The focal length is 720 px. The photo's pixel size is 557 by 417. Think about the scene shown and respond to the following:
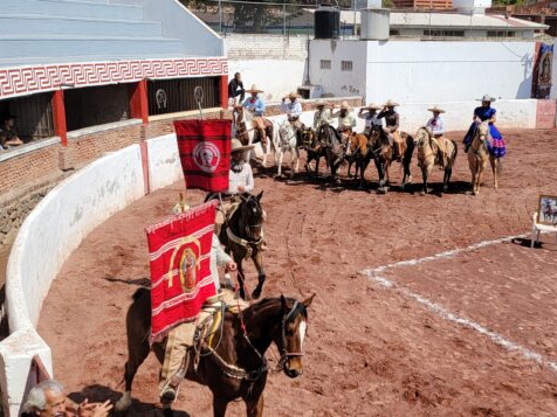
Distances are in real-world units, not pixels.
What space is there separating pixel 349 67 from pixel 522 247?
17565 mm

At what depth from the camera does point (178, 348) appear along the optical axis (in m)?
7.02

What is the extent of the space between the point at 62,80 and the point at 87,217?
503 centimetres

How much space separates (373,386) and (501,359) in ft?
6.41

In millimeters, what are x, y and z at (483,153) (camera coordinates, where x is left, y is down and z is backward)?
(-5348, -1434, -18512)

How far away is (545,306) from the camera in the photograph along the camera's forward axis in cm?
1133

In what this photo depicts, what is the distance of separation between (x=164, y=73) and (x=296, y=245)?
33.6 feet

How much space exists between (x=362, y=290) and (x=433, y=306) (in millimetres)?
1324

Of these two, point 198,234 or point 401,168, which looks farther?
point 401,168

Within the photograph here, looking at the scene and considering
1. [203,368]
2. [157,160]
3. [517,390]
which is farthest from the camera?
[157,160]

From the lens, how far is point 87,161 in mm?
19459

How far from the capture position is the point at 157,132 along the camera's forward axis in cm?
2295

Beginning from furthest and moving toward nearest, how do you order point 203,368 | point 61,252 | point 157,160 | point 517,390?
point 157,160
point 61,252
point 517,390
point 203,368

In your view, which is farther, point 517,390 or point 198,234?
point 517,390

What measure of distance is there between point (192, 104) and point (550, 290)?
15.8m

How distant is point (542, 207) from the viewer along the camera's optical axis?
14.7 metres

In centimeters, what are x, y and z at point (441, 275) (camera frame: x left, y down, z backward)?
(-294, 120, -1287)

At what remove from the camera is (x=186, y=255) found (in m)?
7.11

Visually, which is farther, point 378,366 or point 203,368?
point 378,366

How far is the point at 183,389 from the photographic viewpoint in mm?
8734

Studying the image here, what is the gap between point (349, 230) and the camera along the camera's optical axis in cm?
1588

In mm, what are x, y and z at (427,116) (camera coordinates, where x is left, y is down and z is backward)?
(-6119, -3795, -29313)

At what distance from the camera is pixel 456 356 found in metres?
9.59
